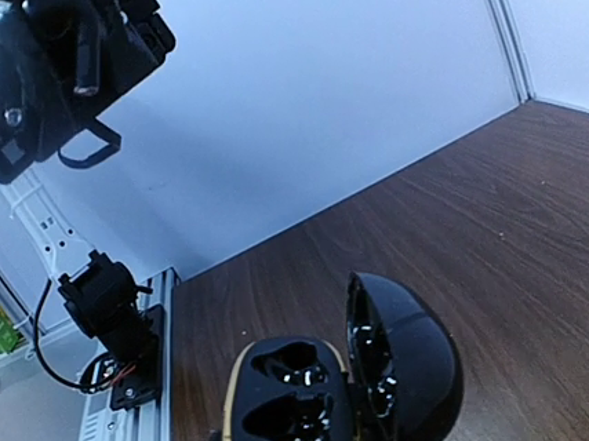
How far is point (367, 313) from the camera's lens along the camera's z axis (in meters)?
0.094

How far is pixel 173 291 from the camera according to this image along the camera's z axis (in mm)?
709

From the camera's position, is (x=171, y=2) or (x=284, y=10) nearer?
(x=171, y=2)

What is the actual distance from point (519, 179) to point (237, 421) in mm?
579

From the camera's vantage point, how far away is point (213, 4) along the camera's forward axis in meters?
0.632

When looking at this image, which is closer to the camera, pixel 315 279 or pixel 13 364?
pixel 315 279

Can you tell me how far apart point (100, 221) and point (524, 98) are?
0.782 m

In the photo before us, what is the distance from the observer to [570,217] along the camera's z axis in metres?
0.454

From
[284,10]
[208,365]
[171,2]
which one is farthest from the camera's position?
[284,10]

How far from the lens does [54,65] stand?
145mm

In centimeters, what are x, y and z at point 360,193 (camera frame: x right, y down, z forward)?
(10.4, -4.2, 73.1)

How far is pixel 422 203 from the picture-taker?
62.1cm

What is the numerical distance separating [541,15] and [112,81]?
73.2 cm

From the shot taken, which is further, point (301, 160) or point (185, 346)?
point (301, 160)

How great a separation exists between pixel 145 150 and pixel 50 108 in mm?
563

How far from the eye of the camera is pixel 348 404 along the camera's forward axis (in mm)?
81

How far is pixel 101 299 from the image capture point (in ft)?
1.653

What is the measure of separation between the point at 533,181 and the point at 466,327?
0.826ft

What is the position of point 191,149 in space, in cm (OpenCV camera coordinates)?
(-15.9, -10.9, 70.1)

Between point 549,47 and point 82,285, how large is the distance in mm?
781

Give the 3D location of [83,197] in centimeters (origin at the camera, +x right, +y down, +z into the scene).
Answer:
(-33.2, -3.4, 68.6)

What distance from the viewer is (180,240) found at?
747 mm

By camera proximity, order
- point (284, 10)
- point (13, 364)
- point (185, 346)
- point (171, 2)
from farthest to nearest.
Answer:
1. point (13, 364)
2. point (284, 10)
3. point (171, 2)
4. point (185, 346)
